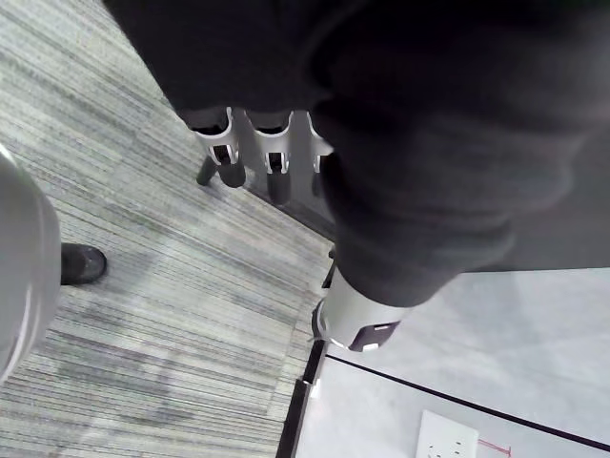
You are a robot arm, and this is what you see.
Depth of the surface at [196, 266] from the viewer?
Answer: 59.0 cm or so.
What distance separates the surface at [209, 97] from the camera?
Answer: Roughly 8.4 cm from the viewpoint.
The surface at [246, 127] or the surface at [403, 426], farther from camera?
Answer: That would be the surface at [403, 426].
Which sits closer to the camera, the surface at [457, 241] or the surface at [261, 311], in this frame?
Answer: The surface at [457, 241] is closest.
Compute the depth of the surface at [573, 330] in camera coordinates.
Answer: It's about 36.7 cm away.
